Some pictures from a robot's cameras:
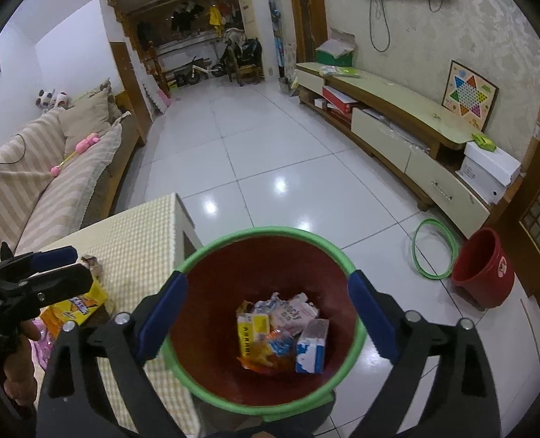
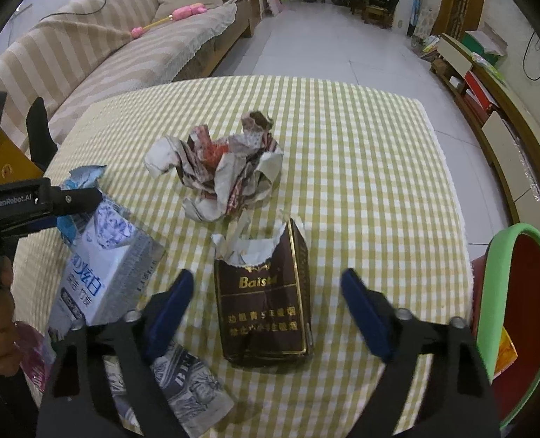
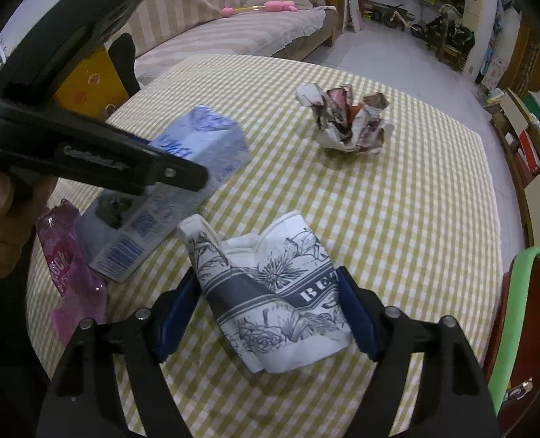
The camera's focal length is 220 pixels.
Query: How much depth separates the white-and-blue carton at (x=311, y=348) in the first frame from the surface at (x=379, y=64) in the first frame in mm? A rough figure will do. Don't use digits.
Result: eight hundred four millimetres
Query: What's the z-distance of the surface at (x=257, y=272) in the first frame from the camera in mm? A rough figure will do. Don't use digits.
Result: three hundred thirty-nine millimetres
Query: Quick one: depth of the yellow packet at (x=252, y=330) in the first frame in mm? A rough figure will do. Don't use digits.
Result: three hundred fifty-four millimetres
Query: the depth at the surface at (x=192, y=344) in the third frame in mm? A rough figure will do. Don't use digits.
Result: one hundred eleven millimetres
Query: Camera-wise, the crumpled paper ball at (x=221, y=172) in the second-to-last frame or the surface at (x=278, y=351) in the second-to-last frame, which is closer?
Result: the surface at (x=278, y=351) in the second-to-last frame
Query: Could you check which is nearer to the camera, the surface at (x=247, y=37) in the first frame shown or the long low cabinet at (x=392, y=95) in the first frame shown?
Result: the long low cabinet at (x=392, y=95) in the first frame shown
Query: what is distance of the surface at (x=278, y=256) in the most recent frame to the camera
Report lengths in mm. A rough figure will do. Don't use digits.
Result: one hundred eleven millimetres
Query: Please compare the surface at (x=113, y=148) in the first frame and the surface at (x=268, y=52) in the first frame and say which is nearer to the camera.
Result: the surface at (x=113, y=148) in the first frame
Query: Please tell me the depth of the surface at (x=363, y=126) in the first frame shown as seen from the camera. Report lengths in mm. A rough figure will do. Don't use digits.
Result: one thousand thirty-nine millimetres
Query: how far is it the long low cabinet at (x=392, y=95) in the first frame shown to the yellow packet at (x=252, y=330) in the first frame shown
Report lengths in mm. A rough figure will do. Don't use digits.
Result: one thousand one hundred fifty millimetres
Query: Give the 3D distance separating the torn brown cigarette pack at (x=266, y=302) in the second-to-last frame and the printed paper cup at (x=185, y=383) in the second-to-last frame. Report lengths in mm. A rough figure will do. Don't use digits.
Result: sixty-three millimetres
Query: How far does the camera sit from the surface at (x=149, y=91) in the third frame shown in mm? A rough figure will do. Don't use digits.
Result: two hundred fifty-two millimetres
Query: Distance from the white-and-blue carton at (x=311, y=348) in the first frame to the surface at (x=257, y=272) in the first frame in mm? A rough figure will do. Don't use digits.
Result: one hundred forty-eight millimetres
